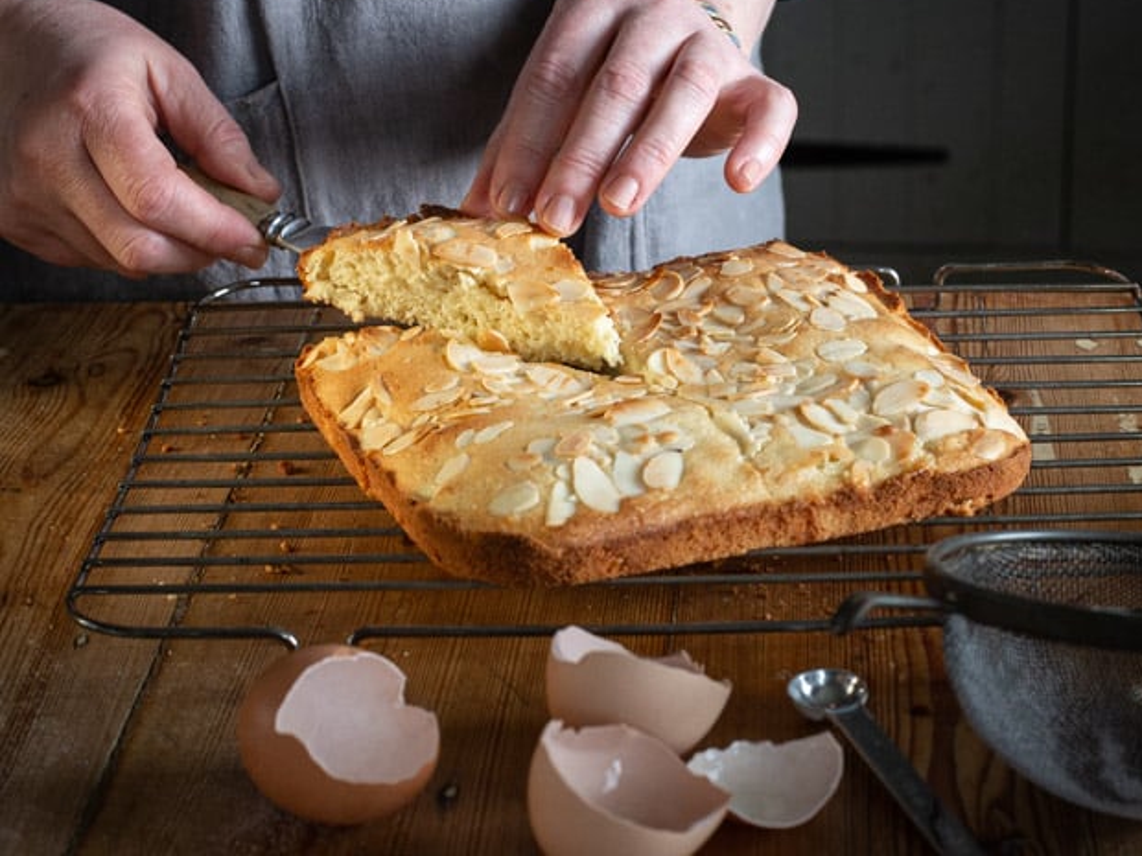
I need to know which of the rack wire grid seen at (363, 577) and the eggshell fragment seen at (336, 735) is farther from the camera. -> rack wire grid
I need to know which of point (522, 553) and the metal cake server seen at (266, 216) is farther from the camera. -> metal cake server seen at (266, 216)
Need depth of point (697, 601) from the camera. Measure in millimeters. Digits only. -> 665
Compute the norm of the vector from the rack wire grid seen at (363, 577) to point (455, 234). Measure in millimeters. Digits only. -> 128
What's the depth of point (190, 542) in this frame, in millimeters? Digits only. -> 704
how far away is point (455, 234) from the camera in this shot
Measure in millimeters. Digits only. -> 754
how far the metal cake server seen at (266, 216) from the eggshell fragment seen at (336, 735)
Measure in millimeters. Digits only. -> 248
